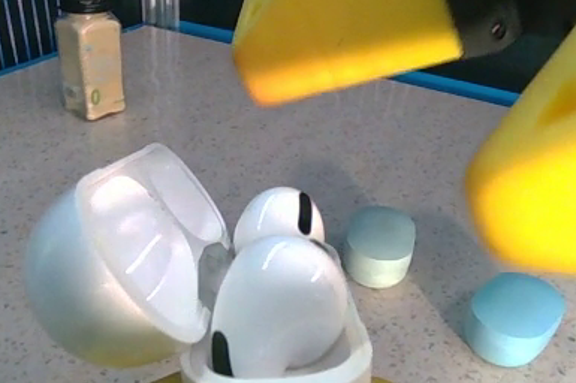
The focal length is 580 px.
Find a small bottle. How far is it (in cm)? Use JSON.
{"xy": [86, 24], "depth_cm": 46.7}
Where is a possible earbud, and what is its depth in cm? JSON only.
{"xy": [282, 296], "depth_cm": 6.2}
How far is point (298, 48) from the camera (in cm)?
13.3
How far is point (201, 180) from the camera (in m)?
0.44
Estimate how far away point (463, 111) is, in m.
0.59
